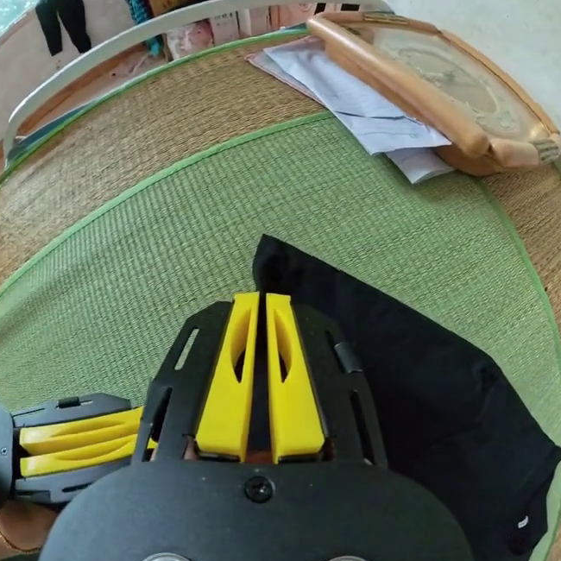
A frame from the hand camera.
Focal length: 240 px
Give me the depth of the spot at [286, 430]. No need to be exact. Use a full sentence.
By my estimate, the spot at [286, 430] is 6 centimetres from the camera.
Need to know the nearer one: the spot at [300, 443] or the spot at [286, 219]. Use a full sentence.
In the comparison between the spot at [300, 443] and the spot at [286, 219], the closer to the camera is the spot at [300, 443].
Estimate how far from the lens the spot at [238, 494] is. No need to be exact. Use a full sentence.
In camera coordinates, the spot at [238, 494] has a depth of 4 centimetres.
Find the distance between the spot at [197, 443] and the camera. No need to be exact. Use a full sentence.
By my estimate, the spot at [197, 443] is 5 centimetres from the camera.
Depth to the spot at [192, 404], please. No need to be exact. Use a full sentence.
From the viewpoint of this photo, the spot at [192, 404] is 6 centimetres away.
